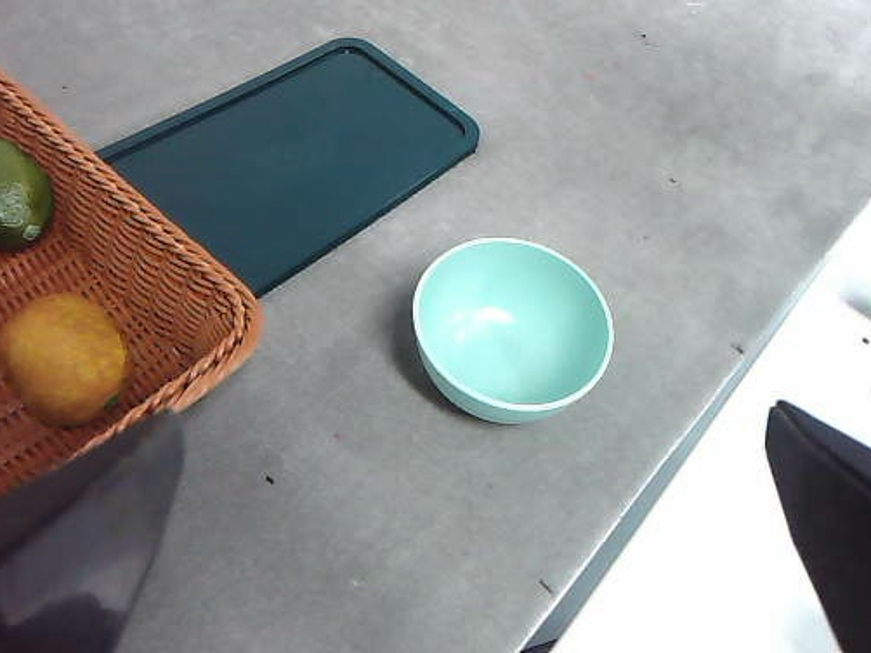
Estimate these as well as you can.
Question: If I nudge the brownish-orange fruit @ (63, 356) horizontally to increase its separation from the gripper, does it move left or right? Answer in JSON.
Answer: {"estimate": "left"}

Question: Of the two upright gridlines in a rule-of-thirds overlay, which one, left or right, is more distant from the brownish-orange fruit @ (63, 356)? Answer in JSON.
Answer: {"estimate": "right"}

